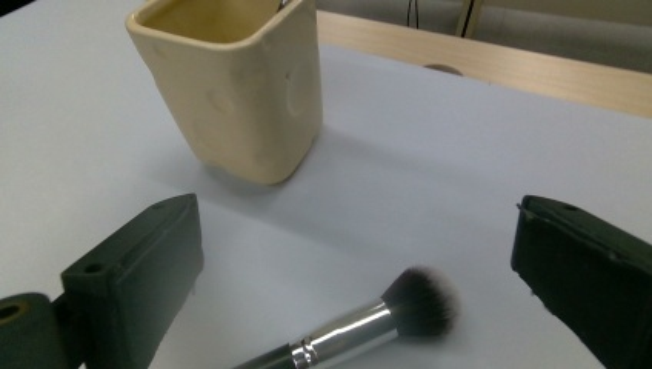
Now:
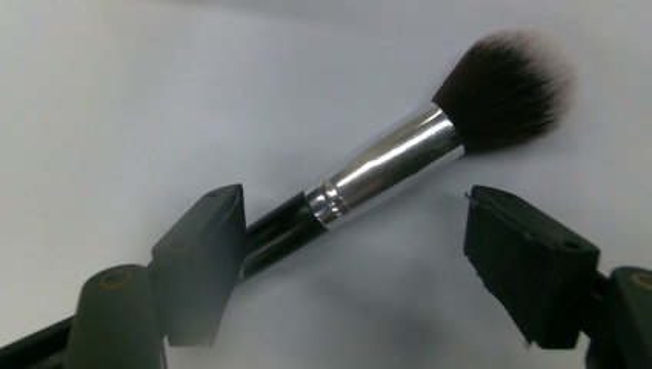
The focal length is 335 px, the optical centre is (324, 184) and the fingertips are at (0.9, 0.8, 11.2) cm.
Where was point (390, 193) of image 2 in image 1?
[348, 356]
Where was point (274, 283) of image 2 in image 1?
out of view
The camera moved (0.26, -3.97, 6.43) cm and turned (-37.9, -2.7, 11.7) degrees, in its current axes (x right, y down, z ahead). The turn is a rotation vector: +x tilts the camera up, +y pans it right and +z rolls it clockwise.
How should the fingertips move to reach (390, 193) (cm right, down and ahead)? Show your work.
Same point in image 1: (348, 356)
Lens distortion: small
Without the rotation = (348, 356) rotated by (37.9, 2.7, -11.7) degrees = (371, 113)
Disparity in y = 113 - 193 = -80 px
Pixels from centre = 113 - 184 = -71 px
Depth = (focal length * move down - pixels from centre * move ahead) / disparity = (335 * (-3.97) - (-71) * 6.43) / (-80) = (-1329.95 - (-456.53)) / (-80) = -873.42 / (-80) = 10.9 cm
Right of the camera = (x - centre x) * depth / focal length = (390 - 324) * 10.9 / 335 = 2.1 cm
Down from the camera = (y - centre y) * depth / focal length = (193 - 184) * 10.9 / 335 = 0.3 cm
From the fingertips = (right, down, depth) - fingertips = (2.1, 0.3, 10.9) - (0.9, 0.8, 11.2) = (1.2, -0.5, -0.3) cm
Between the fingers? yes
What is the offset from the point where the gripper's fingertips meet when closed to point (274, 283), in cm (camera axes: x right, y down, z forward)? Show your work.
Same point in image 1: out of view, so can't triangulate
Depth: about 13.2 cm
Right of the camera = (x - centre x) * depth / focal length = (274 - 324) * 13.2 / 335 = -2.0 cm
Down from the camera = (y - centre y) * depth / focal length = (283 - 184) * 13.2 / 335 = 3.9 cm
From the fingertips = (right, down, depth) - fingertips = (-2.0, 3.9, 13.2) - (0.9, 0.8, 11.2) = (-2.9, 3.1, 2.0) cm
Between the fingers? no
